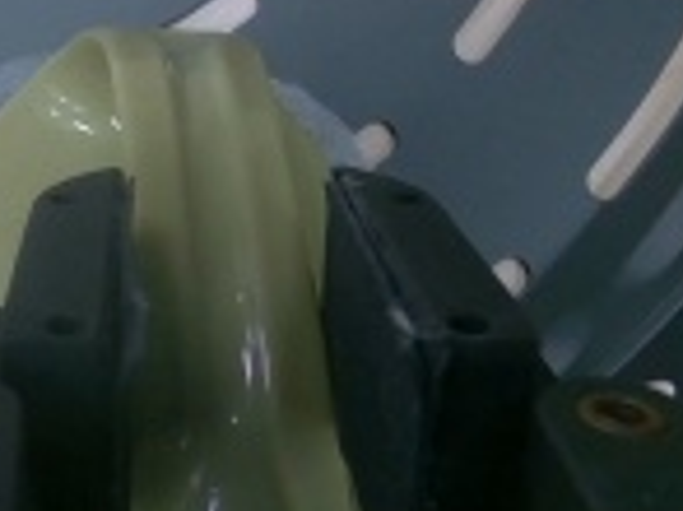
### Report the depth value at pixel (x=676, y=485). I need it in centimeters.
7.2 cm

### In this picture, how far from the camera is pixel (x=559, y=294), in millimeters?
228 mm

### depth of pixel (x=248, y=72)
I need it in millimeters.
116 mm

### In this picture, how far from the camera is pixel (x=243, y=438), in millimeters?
99 mm

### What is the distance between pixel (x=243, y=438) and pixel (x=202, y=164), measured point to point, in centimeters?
2.9 cm

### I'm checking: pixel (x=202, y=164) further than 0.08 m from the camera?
yes

